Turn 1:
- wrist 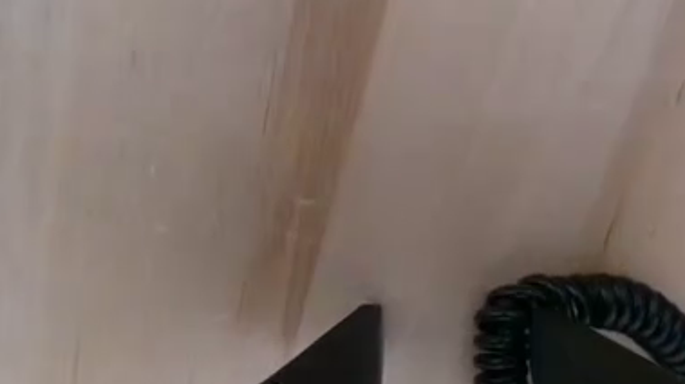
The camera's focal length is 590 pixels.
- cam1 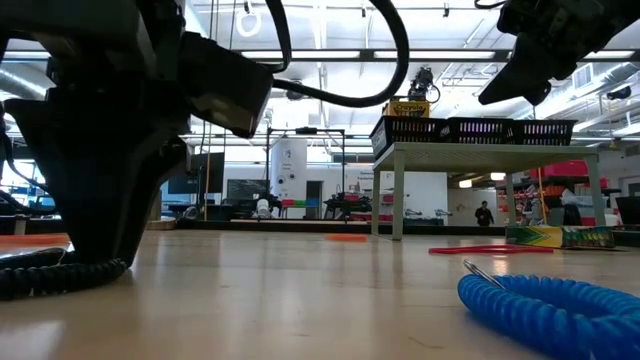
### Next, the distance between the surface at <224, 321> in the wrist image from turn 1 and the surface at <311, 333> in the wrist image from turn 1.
1.4 centimeters.

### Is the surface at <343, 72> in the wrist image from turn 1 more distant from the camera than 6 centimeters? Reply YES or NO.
YES.

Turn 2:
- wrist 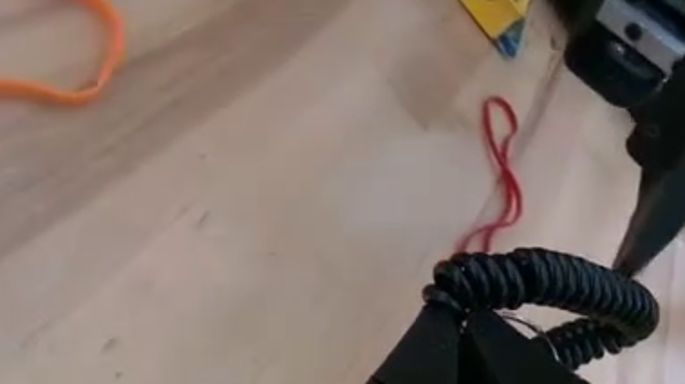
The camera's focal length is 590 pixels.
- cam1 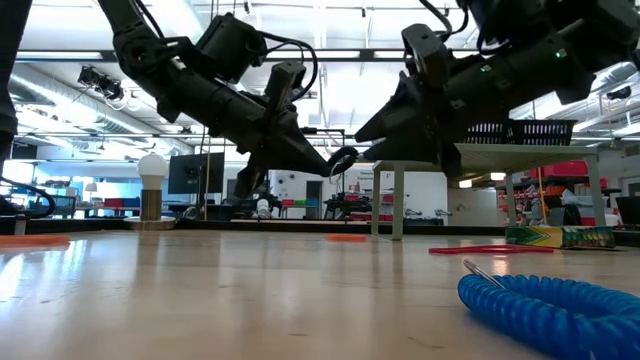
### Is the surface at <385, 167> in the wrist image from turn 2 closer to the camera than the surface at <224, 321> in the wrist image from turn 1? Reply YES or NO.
NO.

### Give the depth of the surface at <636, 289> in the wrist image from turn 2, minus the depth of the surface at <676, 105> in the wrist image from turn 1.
3.2 centimeters.

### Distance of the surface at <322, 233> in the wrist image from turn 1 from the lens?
9.3 centimeters.

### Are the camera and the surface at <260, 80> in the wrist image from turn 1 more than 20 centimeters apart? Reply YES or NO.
NO.

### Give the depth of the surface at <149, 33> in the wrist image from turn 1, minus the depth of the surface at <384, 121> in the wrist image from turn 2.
-18.0 centimeters.

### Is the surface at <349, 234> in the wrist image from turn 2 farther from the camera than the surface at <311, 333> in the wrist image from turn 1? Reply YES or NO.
YES.

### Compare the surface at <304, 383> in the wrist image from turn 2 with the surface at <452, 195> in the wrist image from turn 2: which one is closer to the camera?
The surface at <304, 383> in the wrist image from turn 2.

